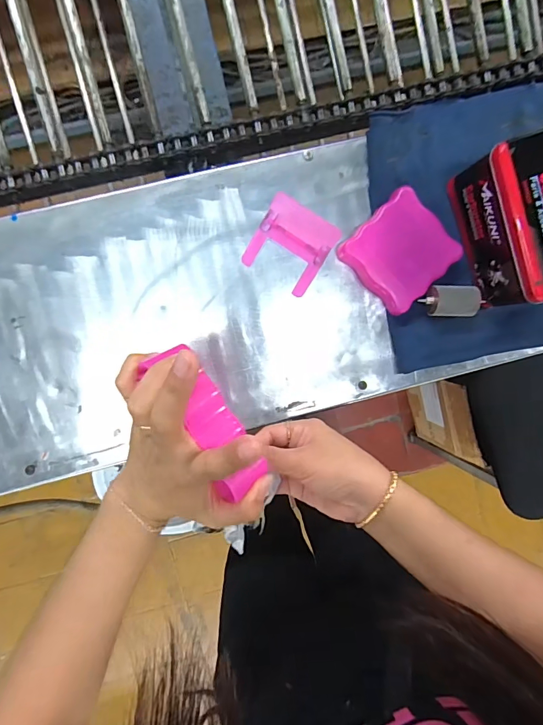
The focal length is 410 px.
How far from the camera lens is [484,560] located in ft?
1.028

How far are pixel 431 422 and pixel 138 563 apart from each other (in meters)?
0.912

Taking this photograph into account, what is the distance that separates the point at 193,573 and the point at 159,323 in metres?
1.061

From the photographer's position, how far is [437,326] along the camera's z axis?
1.629ft

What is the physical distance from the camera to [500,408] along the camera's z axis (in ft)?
2.659

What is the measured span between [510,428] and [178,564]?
1012 mm

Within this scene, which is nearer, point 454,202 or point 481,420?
point 454,202

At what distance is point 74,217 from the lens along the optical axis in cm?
46.7

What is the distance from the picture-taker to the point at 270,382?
0.491 meters

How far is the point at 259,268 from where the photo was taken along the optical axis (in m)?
0.482

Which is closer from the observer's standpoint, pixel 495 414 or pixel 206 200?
pixel 206 200

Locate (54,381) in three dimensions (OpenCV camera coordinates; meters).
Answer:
(-0.249, 0.022, 0.468)

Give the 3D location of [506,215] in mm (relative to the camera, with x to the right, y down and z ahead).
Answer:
(231, -144, 416)

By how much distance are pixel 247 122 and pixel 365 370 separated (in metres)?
0.322

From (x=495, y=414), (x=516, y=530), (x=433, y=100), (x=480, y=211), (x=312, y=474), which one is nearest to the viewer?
(x=312, y=474)

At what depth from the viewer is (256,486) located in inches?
10.80

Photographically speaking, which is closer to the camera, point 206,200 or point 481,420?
point 206,200

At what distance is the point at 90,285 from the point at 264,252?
0.198 metres

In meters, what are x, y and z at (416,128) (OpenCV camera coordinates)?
(0.165, -0.266, 0.484)

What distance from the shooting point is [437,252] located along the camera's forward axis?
1.562 ft

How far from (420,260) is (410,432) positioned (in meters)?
0.905

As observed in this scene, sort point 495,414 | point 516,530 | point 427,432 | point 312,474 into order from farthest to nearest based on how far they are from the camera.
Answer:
1. point 516,530
2. point 427,432
3. point 495,414
4. point 312,474

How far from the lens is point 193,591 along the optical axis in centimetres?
125.9
